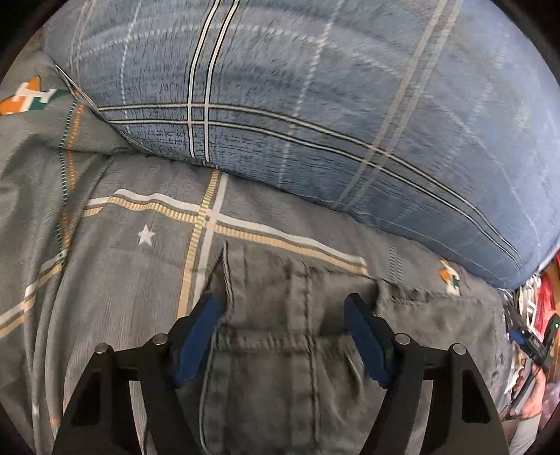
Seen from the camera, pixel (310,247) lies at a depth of 21.2 cm.
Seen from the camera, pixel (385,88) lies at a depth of 13.1 cm.
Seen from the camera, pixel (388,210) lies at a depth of 24.0 cm.
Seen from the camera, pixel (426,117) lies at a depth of 14.3 cm.
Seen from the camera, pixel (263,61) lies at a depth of 12.3 cm.
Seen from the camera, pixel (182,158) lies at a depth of 20.4 cm.
